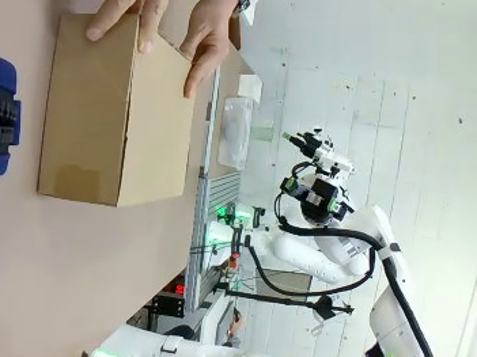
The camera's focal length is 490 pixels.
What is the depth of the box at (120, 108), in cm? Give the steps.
Real size: about 17.7 cm
Edge pixels: (109, 205), (131, 14)
Apparent size = sqrt((131 - 109)^2 + (205 - 14)^2) = 192 px
Distance = focal length * real size / apparent size = 490 * 17.7 / 192 = 45.2 cm
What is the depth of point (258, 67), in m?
3.380
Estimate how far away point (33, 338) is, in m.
0.497
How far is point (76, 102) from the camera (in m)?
0.434
